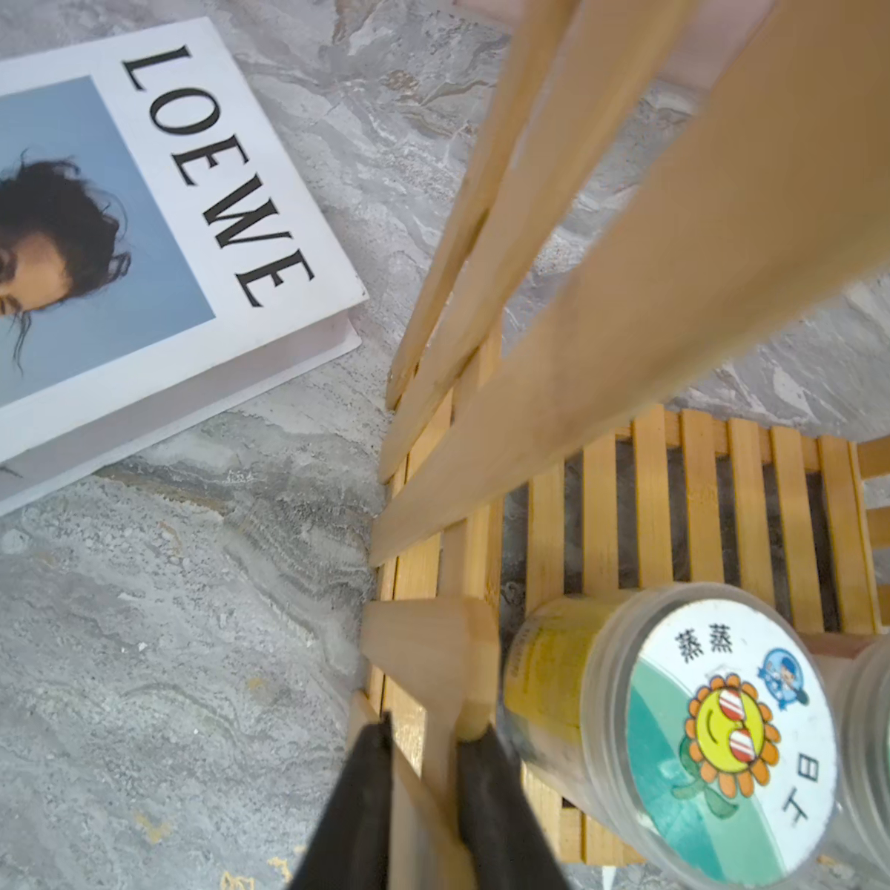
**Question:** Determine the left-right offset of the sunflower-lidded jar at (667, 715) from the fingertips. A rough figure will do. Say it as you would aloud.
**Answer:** Seven centimetres right

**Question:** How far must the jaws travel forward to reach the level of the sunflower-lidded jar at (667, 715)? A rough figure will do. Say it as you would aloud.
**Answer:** Three centimetres

